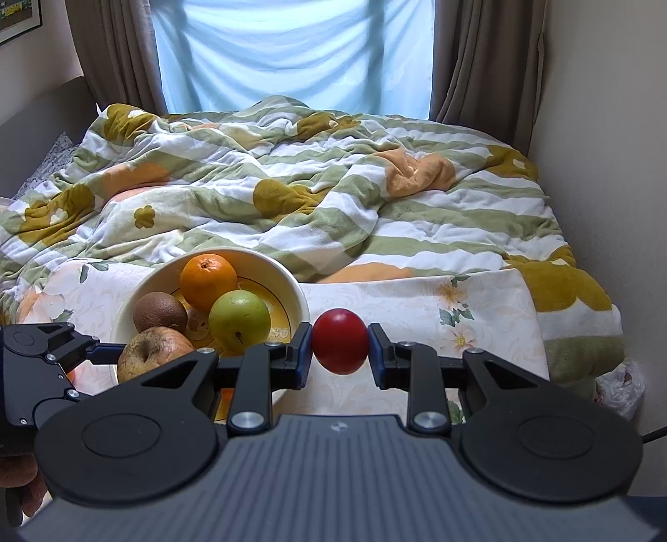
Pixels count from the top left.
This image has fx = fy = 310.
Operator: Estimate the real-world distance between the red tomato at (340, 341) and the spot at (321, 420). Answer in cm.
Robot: About 7 cm
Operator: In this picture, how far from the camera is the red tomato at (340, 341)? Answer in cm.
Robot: About 12 cm
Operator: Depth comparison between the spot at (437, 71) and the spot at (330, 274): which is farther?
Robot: The spot at (437, 71)
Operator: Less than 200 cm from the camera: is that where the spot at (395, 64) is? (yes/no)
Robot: Yes
